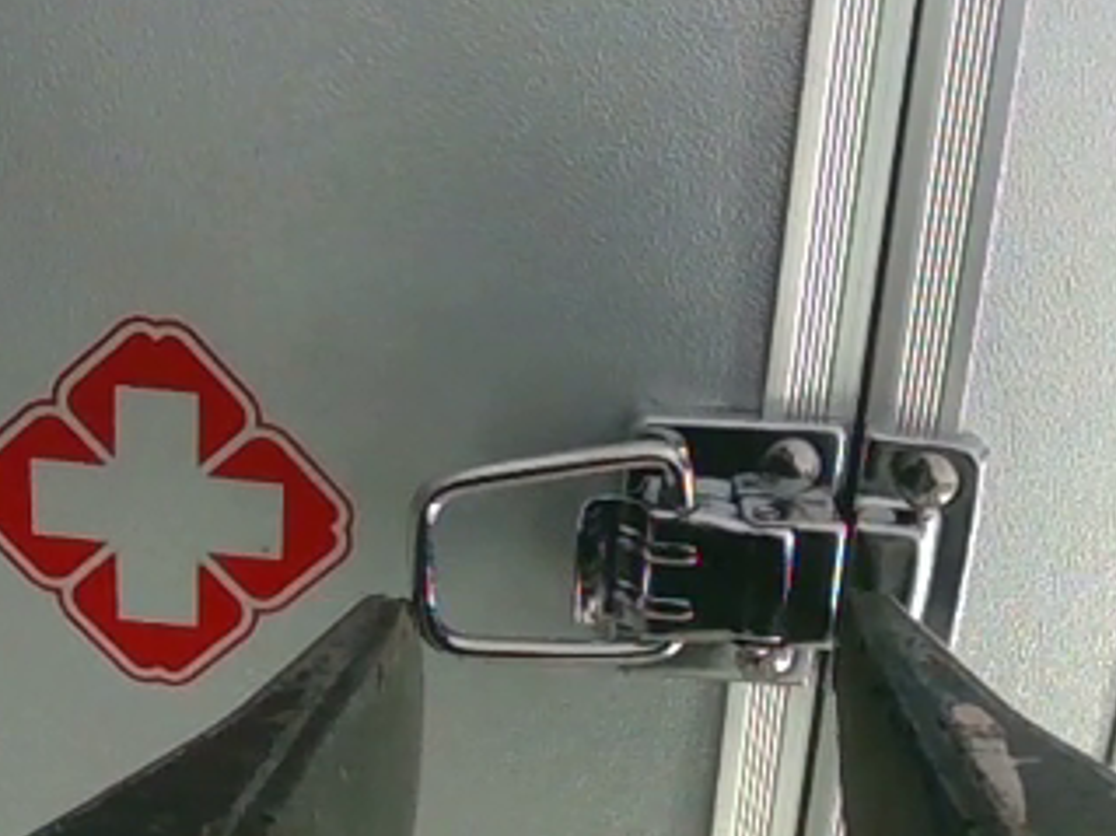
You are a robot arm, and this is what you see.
Estimate the distance between the camera and the red cross emblem at (152,372). Answer in cm. Tell me briefly. It's 14.5 centimetres away.
Teleop here, how wide is the red cross emblem at (152,372) so I can set the jaws? Answer in cm. Tell me briefly. 3.0 centimetres or so.
How big is the latch at (746,522) along its longest side? Answer in cm. Tell me briefly. It measures roughly 5.1 centimetres.
How broad is the latch at (746,522)? Answer in cm. Tell me briefly. Maybe 2.4 centimetres.
Say the depth of the latch at (746,522). Answer in cm. Tell me briefly. 13.7 centimetres, roughly.
